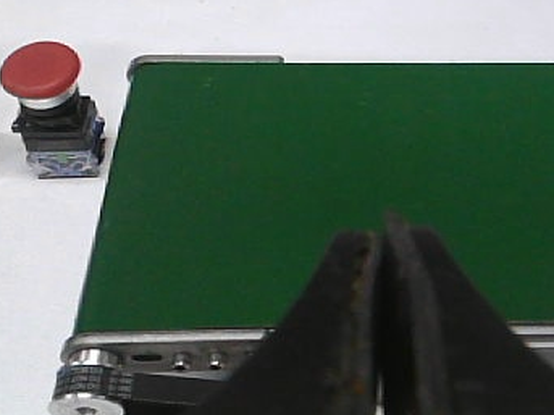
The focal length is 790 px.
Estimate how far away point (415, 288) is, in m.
0.10
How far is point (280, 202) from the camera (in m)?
0.36
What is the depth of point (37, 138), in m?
0.42
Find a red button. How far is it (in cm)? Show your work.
Pixel: (41, 70)
Edges: (0, 70), (79, 70)
Span in pixels = 79 - 0 = 79 px
Physical span ≈ 3.8 cm
Distance from the camera = focal length * physical span / span in pixels = 790 * 3.8 / 79 = 38.0 cm
